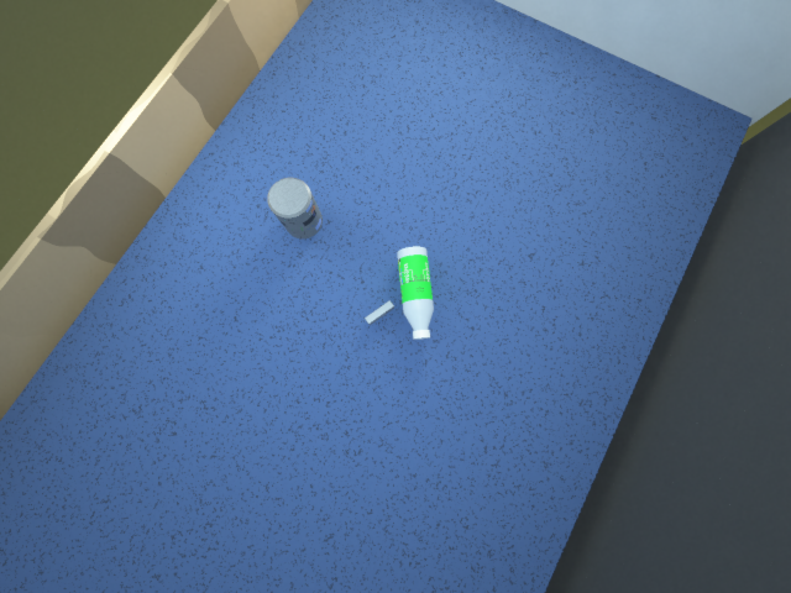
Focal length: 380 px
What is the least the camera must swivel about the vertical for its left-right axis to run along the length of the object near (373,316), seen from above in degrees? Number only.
36
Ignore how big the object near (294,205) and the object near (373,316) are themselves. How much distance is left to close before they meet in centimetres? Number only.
19
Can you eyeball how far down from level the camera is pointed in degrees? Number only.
79
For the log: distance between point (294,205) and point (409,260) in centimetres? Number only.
22
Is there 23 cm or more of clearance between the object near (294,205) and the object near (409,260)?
no
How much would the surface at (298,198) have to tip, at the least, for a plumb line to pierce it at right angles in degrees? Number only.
0
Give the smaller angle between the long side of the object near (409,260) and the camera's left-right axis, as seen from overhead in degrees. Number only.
84
